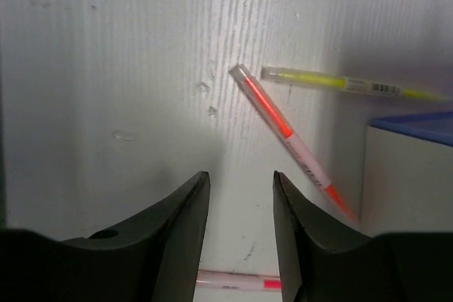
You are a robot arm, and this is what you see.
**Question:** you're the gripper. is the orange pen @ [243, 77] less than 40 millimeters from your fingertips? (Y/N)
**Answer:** N

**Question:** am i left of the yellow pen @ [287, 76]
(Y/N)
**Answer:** Y

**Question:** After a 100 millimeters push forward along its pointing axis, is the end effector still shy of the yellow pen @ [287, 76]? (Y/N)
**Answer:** N

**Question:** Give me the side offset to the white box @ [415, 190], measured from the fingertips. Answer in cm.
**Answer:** right: 10.5 centimeters

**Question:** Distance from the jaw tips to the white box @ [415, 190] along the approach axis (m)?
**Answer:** 0.016 meters

